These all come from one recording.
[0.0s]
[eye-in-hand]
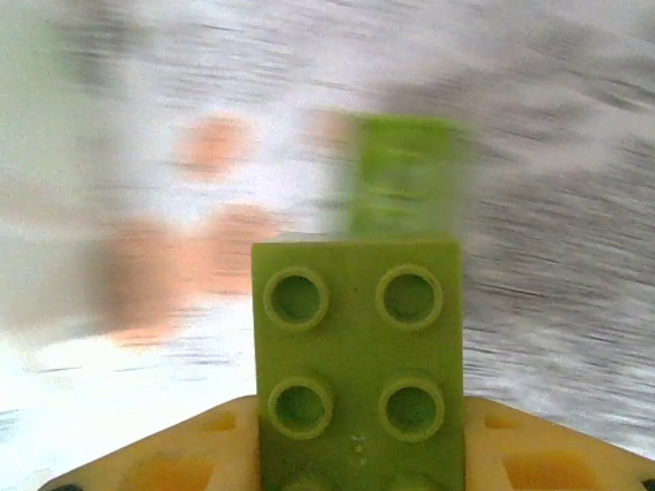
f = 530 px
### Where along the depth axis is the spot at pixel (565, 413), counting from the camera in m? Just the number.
0.136

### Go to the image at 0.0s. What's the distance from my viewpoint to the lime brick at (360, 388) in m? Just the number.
0.079

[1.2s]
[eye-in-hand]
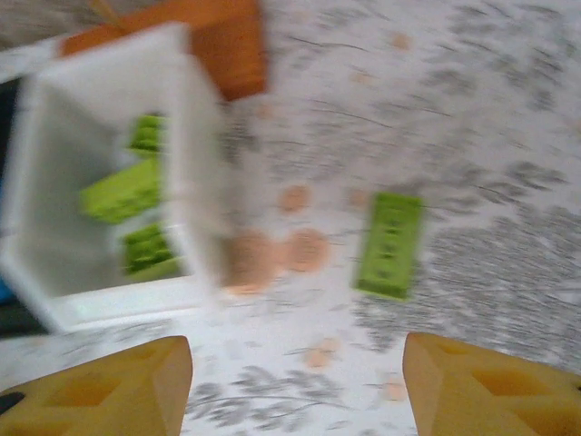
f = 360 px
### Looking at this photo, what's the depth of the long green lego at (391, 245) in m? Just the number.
0.216

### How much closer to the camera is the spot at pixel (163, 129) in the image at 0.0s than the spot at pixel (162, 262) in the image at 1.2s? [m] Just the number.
0.044

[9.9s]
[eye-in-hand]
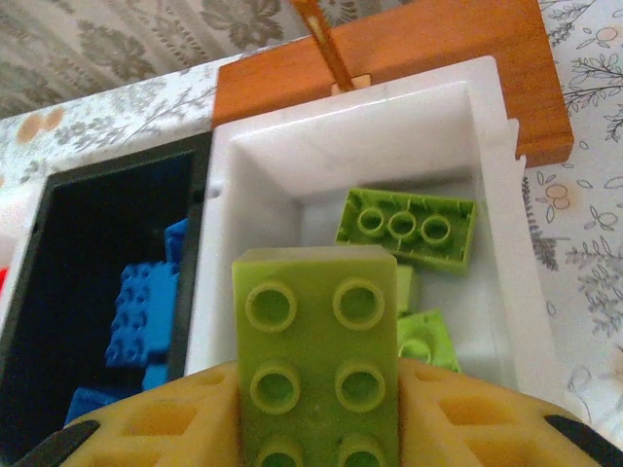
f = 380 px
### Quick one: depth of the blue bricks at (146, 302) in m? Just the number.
0.230

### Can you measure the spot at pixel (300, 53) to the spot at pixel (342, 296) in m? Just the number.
0.233

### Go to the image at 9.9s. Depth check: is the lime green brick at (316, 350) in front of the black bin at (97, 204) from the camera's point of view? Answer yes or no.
Yes

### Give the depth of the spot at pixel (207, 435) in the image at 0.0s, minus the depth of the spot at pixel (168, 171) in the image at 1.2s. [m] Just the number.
-0.114

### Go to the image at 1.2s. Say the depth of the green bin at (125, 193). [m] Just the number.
0.252

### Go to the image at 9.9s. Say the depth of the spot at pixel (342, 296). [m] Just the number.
0.070

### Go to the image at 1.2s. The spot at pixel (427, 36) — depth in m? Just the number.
0.267

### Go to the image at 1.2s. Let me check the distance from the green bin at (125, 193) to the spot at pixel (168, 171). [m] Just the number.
0.079

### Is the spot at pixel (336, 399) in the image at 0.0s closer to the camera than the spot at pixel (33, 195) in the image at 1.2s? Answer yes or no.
Yes

